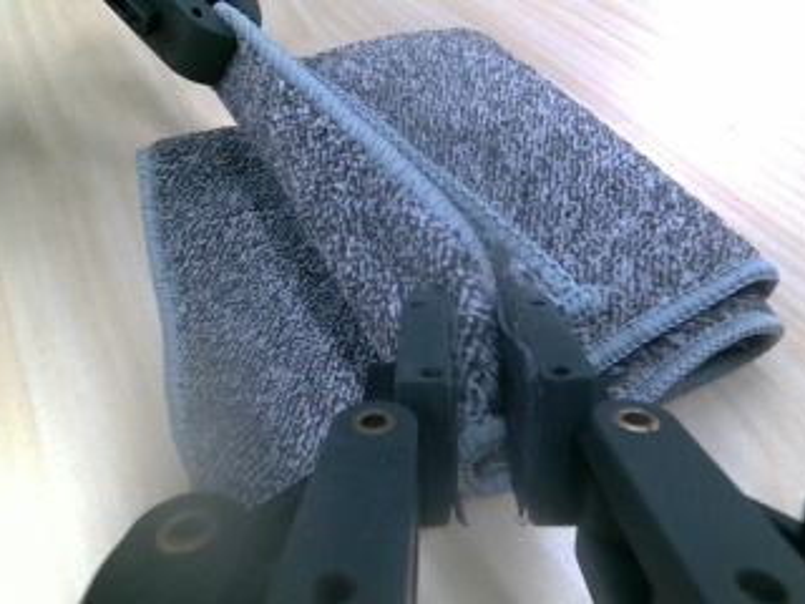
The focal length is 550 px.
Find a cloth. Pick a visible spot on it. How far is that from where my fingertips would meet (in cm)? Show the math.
Where the fingertips would meet: pixel (470, 333), depth ≈ 11.2 cm
Cloth: pixel (411, 172), depth ≈ 11.6 cm
Forward = object depth − fingertip depth = 11.6 − 11.2 = 0.4 cm
Right of the fingertips ≈ -1.2 cm
Down from the fingertips ≈ -3.4 cm
Total distance = √(forward² + right² + down²) = √(0.4² + (-1.2)² + (-3.4)²) = 3.6 cm
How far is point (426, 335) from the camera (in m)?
0.083
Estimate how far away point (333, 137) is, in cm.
13.1
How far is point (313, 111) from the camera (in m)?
0.137
